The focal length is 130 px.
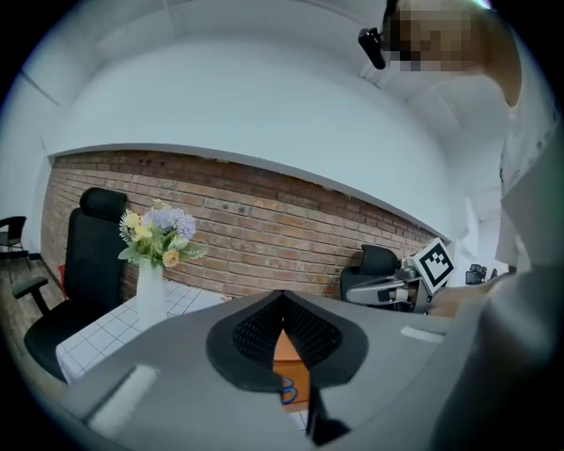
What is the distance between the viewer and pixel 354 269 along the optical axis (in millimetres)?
668

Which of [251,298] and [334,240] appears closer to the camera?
[251,298]

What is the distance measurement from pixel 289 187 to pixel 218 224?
1.388ft

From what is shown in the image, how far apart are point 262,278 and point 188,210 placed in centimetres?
52.3

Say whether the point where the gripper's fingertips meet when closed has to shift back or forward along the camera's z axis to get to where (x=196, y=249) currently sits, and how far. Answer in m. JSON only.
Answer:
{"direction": "forward", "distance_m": 0.224}

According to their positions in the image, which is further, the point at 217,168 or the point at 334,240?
the point at 334,240

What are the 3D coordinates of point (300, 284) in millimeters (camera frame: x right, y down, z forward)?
(107, 332, 700)

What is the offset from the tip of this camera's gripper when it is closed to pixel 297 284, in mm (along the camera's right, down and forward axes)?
(84, 282, 587)

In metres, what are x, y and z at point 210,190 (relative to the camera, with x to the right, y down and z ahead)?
(-0.365, -0.176, 0.632)

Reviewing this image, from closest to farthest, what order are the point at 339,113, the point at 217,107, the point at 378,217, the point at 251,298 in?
the point at 251,298 < the point at 217,107 < the point at 339,113 < the point at 378,217

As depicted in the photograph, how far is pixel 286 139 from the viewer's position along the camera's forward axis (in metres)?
0.575

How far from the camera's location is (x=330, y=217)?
0.754m

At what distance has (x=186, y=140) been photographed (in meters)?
0.484

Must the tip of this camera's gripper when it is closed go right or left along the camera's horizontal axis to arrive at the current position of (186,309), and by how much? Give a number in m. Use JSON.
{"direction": "left", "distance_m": 0.379}

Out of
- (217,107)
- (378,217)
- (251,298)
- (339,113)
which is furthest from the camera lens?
(378,217)

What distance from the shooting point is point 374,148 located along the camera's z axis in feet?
2.295

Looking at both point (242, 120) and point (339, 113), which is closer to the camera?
point (242, 120)

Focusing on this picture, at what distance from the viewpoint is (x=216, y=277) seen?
616mm

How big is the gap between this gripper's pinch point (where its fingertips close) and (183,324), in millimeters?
84

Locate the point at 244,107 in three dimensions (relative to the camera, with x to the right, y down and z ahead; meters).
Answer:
(-0.187, -0.610, 0.543)

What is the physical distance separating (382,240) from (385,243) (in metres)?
0.044

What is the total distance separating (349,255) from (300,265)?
0.334 m

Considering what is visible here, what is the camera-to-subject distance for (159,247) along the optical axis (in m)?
0.257

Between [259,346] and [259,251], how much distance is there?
1.990ft

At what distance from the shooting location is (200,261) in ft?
1.984

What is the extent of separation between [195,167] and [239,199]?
1.025 ft

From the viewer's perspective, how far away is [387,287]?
0.171 m
